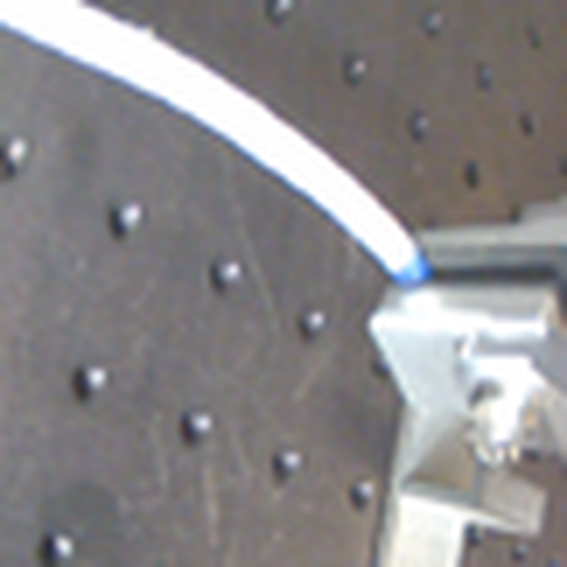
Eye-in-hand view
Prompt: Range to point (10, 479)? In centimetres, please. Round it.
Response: ~12 cm.

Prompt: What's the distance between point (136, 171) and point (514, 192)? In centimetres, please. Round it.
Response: ~13 cm.

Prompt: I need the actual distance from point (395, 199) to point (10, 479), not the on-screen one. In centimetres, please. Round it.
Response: ~11 cm.

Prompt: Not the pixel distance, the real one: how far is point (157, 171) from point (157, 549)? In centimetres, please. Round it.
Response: ~6 cm.

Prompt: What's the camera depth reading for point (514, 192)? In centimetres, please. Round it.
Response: ~22 cm.

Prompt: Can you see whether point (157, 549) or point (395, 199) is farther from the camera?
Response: Point (395, 199).

